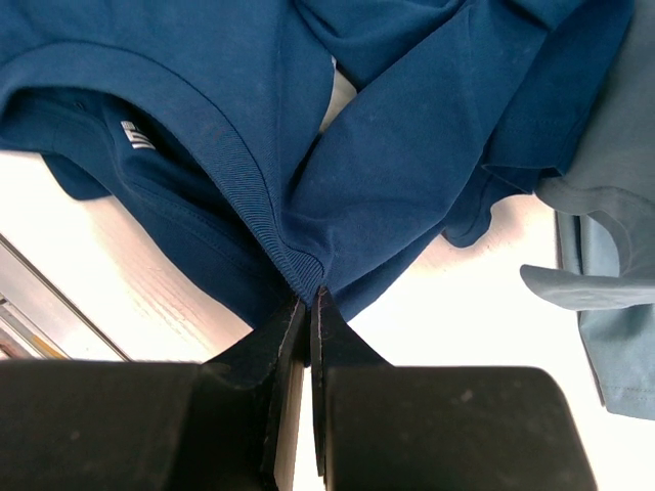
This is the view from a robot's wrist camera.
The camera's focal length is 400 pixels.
**I need to know which of the spot at pixel 85,412 and the spot at pixel 99,280 is farther from the camera. Reply in plain English.**
The spot at pixel 99,280.

**Please report how much more distance separates the camera from the spot at pixel 290,205 than from the spot at pixel 235,466. Use mm. Reply in plain English.**
About 147 mm.

**whats closer to the camera the spot at pixel 451,226 or the spot at pixel 619,24
Reply in plain English.**
The spot at pixel 619,24 sits closer.

**what is distance of the spot at pixel 501,21 to the camera
Use mm. Reply in plain English.**
186 mm, roughly.

